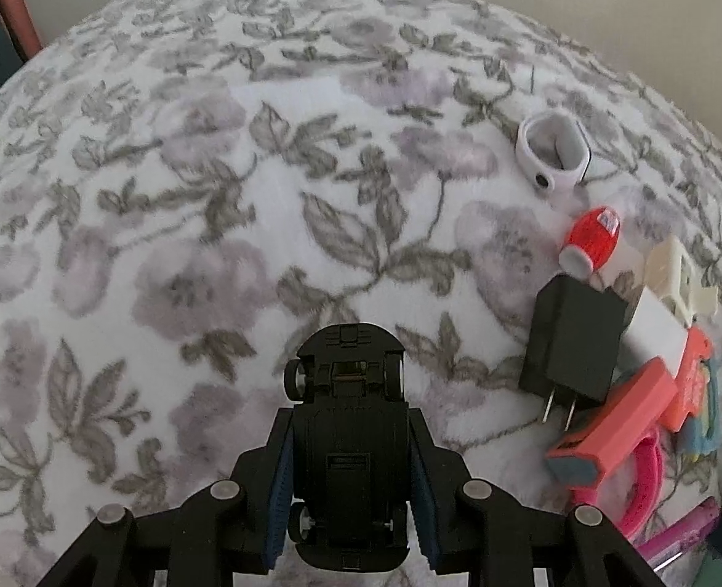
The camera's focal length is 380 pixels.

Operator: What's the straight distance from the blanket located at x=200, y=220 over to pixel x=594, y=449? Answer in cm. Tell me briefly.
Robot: Best guess: 21.8 centimetres.
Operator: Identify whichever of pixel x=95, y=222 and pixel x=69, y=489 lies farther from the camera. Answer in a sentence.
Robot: It would be pixel x=95, y=222.
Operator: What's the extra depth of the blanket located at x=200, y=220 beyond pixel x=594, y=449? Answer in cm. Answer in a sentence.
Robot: That's about 7.8 centimetres.
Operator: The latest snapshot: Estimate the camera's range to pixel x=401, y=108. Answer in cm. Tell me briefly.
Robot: Around 24.0 centimetres.
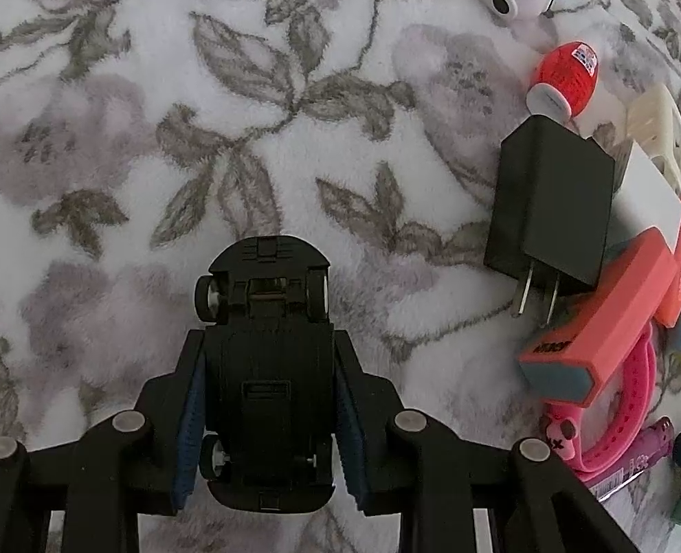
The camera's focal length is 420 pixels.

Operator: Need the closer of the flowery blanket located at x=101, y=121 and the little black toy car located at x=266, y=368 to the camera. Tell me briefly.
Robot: Looks like the little black toy car.
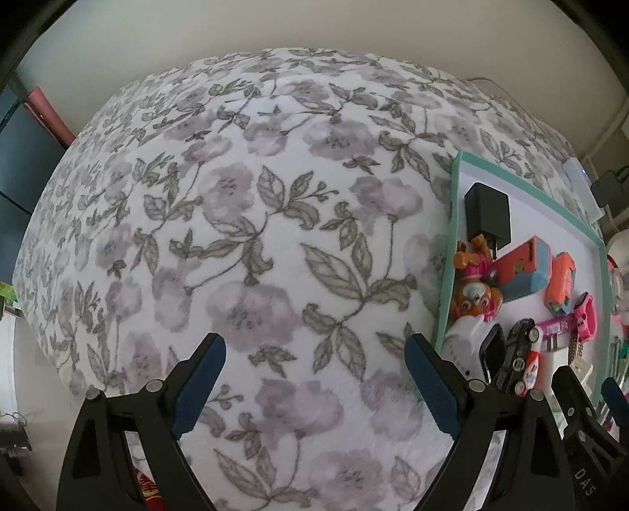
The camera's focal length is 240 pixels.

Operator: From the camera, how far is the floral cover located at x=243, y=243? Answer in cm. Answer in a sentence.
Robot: That's 20.6 centimetres.
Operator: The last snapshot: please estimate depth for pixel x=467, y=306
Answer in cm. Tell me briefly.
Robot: Roughly 14.8 centimetres.
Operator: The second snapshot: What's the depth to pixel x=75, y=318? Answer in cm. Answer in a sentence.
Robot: Pixel x=75, y=318 sits about 11.6 centimetres away.
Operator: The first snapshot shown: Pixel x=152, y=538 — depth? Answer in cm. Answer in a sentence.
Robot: The camera is 5.9 centimetres from pixel x=152, y=538.
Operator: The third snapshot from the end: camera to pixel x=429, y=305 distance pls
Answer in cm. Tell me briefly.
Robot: Roughly 17.9 centimetres from the viewpoint.
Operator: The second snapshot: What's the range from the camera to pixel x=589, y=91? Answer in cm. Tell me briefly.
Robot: Around 15.5 centimetres.
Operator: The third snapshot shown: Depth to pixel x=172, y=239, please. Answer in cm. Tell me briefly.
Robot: 21.3 centimetres, roughly.
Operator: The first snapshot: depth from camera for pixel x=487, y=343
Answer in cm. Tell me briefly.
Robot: About 17.2 centimetres from the camera.
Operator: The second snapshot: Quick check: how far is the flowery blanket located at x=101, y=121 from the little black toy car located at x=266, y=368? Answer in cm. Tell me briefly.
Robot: approx 10.7 centimetres
